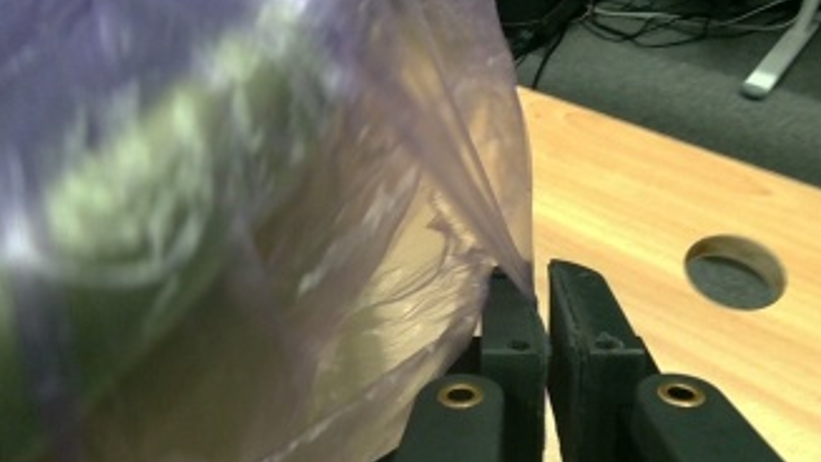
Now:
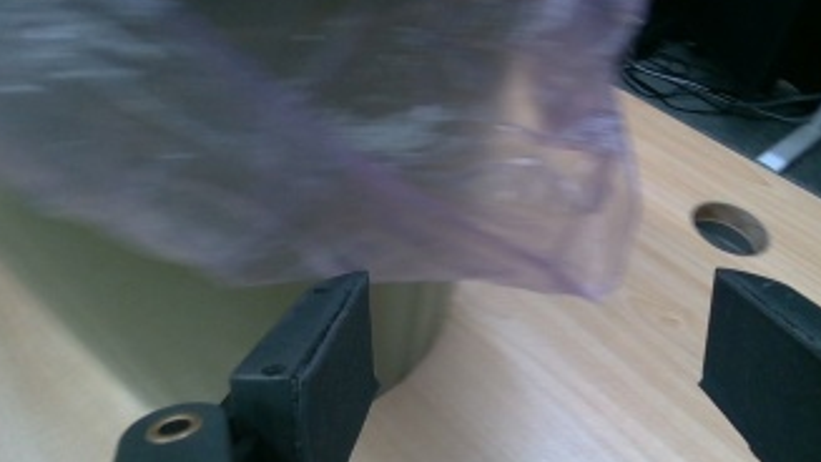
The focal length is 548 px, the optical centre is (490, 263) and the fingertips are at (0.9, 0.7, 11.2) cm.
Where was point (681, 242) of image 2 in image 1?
[677, 309]
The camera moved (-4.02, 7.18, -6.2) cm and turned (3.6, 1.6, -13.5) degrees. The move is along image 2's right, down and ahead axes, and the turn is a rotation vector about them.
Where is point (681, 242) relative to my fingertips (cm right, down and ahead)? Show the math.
Same point in image 1: (677, 309)
Lens distortion: small
Corrected for the turn = (677, 309) rotated by (-3.6, -1.6, 13.5) degrees = (642, 384)
Parallax in y = 384 - 242 = 142 px
Pixels from centre = 384 - 263 = 121 px
Depth = (focal length * move down - pixels from centre * move ahead) / parallax = (548 * 7.18 - 121 * (-6.2)) / 142 = (3934.64 - (-750.2)) / 142 = 4684.84 / 142 = 33.0 cm
Right of the camera = (x - centre x) * depth / focal length = (681 - 490) * 33.0 / 548 = 11.5 cm
Down from the camera = (y - centre y) * depth / focal length = (242 - 263) * 33.0 / 548 = -1.3 cm
From the fingertips = (right, down, depth) - fingertips = (11.5, -1.3, 33.0) - (0.9, 0.7, 11.2) = (10.6, -2.0, 21.8) cm
Between the fingers? no
